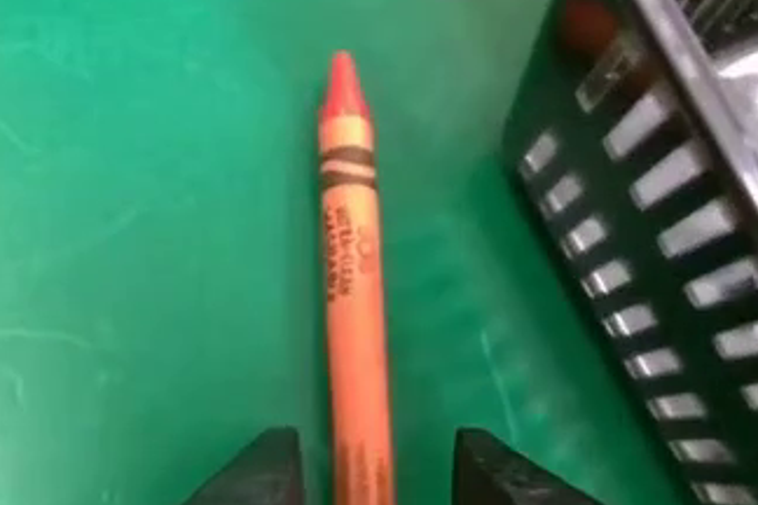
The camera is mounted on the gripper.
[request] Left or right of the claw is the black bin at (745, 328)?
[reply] right
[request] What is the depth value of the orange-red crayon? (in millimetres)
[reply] 107 mm
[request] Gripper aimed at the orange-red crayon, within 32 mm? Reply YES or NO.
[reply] YES
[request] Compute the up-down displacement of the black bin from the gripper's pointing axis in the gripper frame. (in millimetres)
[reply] 28 mm up
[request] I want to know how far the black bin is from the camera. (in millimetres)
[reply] 83 mm
